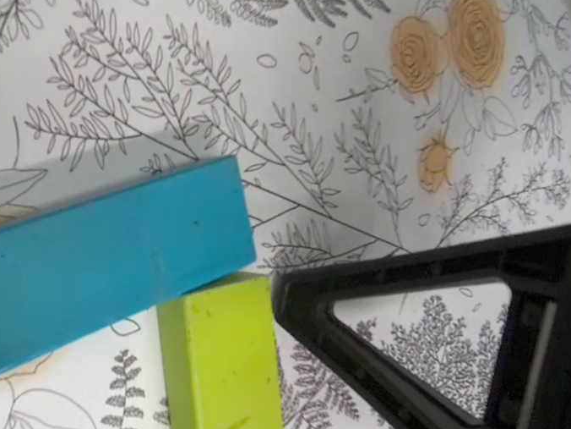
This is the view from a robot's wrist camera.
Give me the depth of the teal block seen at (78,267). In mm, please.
125

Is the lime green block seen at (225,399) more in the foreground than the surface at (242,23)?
yes

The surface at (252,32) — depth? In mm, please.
182

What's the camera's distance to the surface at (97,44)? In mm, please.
144

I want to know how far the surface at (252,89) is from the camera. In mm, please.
182

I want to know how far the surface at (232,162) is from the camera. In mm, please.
157

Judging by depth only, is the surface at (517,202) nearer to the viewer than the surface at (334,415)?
no

